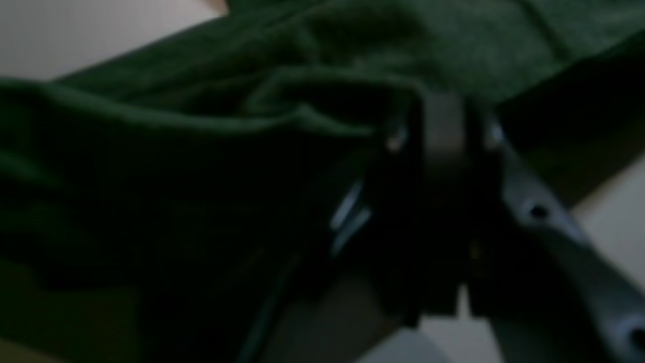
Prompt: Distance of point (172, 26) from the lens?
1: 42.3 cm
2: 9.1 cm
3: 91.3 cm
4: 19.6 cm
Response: 4

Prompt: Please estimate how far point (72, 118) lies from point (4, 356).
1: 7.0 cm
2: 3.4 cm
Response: 1

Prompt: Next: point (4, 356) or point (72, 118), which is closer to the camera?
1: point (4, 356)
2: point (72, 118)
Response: 2

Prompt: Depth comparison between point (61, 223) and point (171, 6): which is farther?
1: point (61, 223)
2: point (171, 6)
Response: 2

